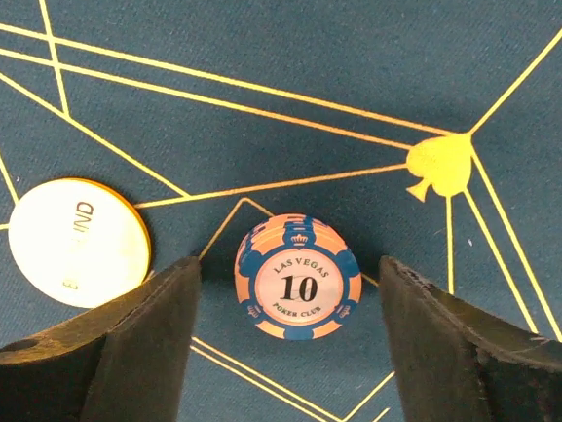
(1) Along the approach direction, how far is the white chip past the fingertips? I need it in mm.
Solution: 12 millimetres
(2) Estimate how far the white chip sits to the left or right of the gripper tips.
A. 71 millimetres to the right
B. 71 millimetres to the left
Solution: B
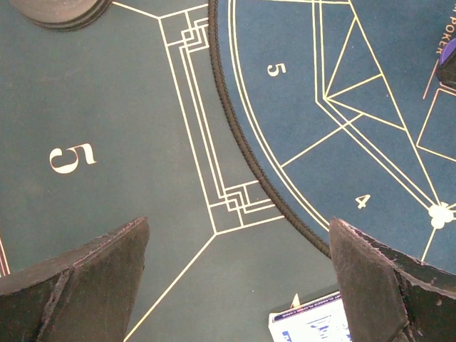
(3) Along the approach direction, how far is the purple-blue disc past the fingertips?
A. 179 millimetres
B. 93 millimetres
Solution: A
(4) Estimate how far the purple-blue disc sits to the left or right of the gripper tips.
A. 181 millimetres to the right
B. 181 millimetres to the left
Solution: A
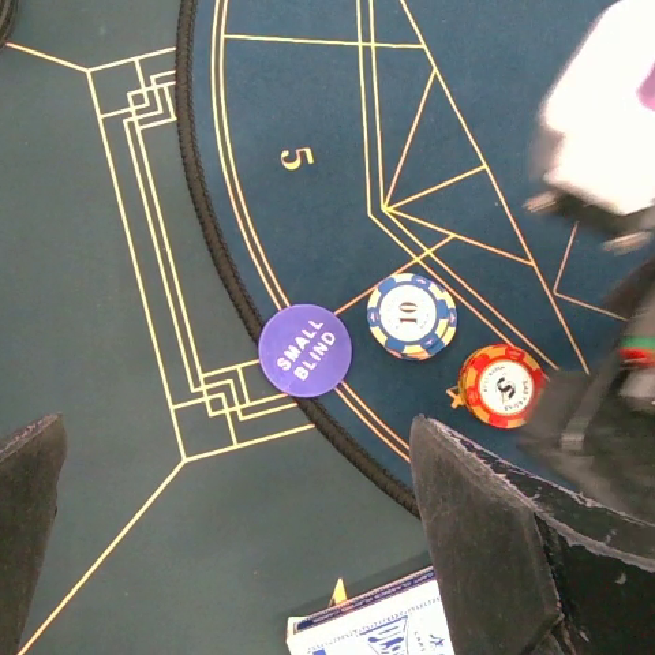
(5) Along the approach direction, how far is the purple-blue disc past the fingertips?
A. 205 millimetres
B. 115 millimetres
C. 367 millimetres
Solution: B
(6) Estimate how far the purple-blue disc sits to the left or right of the gripper tips.
A. 27 millimetres to the right
B. 27 millimetres to the left
Solution: A
